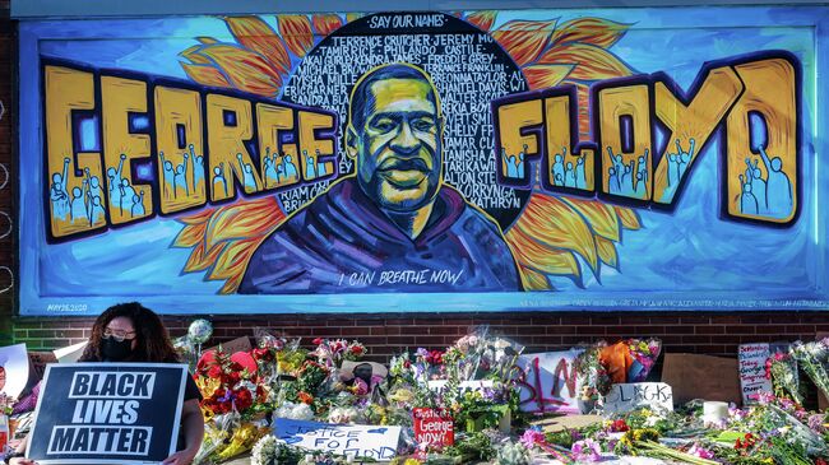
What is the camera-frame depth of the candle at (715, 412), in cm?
794.1
